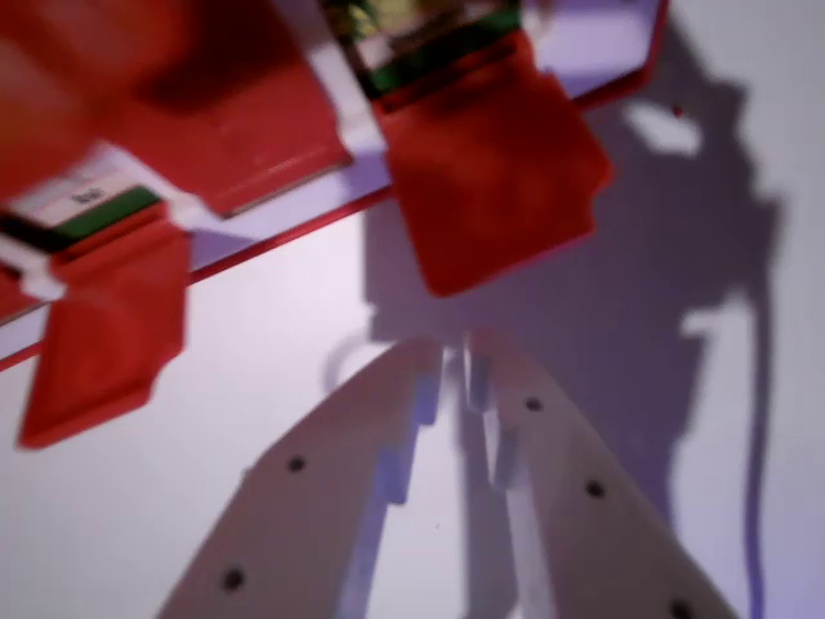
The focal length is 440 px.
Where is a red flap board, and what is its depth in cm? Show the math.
Location: (496, 161)
Edges: (400, 204), (581, 118)
Span in the image = sqrt((581 - 400)**2 + (204 - 118)**2) = 200 px
Actual span ~ 2.8 cm
Distance from the camera = focal length * actual span / span in the image = 440 * 2.8 / 200 = 6.2 cm
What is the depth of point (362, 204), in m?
0.09
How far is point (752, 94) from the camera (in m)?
0.09
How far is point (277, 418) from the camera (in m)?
0.12
